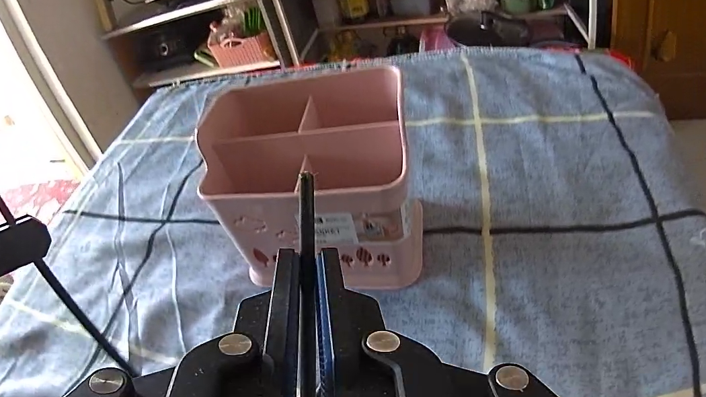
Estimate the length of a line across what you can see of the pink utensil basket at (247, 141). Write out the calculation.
True span ≈ 14.4 cm
Edge pixels: (205, 200), (407, 175)
Span in pixels = √((407 − 205)² + (200 − 175)²) = 204 px
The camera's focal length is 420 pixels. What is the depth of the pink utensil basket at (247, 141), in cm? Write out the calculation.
Depth = focal length × true span / span in pixels = 420 × 14.4 / 204 = 29.6 cm
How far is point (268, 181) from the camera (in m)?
0.317
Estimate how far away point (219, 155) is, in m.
0.314
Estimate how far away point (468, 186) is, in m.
0.359
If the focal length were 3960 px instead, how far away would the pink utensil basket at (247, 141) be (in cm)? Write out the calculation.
Depth = focal length × true span / span in pixels = 3960 × 14.4 / 204 = 279.5 cm
